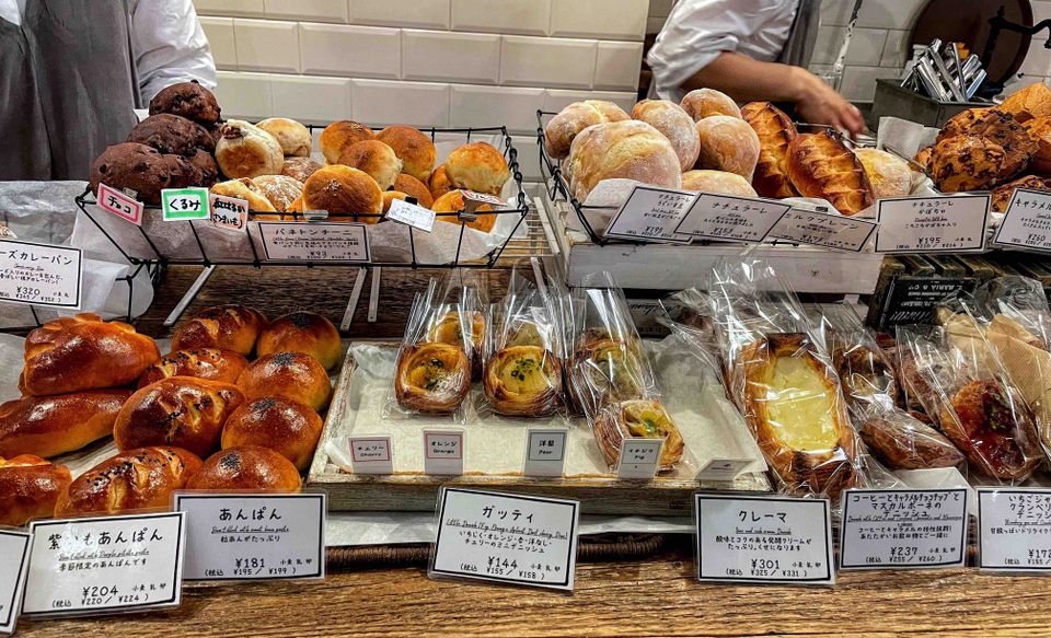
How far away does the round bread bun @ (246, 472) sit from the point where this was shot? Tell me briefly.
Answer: Depth: 54.9 centimetres.
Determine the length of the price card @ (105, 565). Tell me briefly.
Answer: Best guess, 9.6 centimetres.
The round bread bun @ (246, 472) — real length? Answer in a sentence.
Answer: That's around 6.9 centimetres.
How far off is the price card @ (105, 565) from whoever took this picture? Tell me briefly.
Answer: Roughly 51.8 centimetres from the viewpoint.
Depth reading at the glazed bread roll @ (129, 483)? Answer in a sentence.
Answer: The camera is 54.3 centimetres from the glazed bread roll @ (129, 483).
